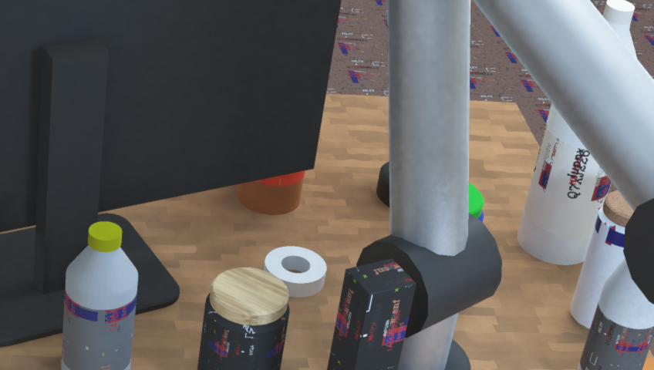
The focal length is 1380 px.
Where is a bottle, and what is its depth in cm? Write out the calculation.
Position in the image: (99, 304)
Edges: (64, 294), (136, 298)
Size in pixels = sqrt((136 - 64)**2 + (298 - 294)**2) = 72 px
Actual size ~ 6.5 cm
Distance = focal length * actual size / size in pixels = 1380 * 6.5 / 72 = 124.6 cm
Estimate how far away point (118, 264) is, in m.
1.253
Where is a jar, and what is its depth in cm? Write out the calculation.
Position in the image: (244, 321)
Edges: (203, 316), (287, 326)
Size in pixels = sqrt((287 - 203)**2 + (326 - 316)**2) = 85 px
Actual size ~ 7.7 cm
Distance = focal length * actual size / size in pixels = 1380 * 7.7 / 85 = 125.0 cm
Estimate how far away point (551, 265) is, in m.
1.592
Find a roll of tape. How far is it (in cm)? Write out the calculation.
Position in the image: (299, 263)
Edges: (263, 267), (325, 276)
Size in pixels = sqrt((325 - 263)**2 + (276 - 267)**2) = 63 px
Actual size ~ 6.6 cm
Distance = focal length * actual size / size in pixels = 1380 * 6.6 / 63 = 144.6 cm
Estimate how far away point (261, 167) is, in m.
1.503
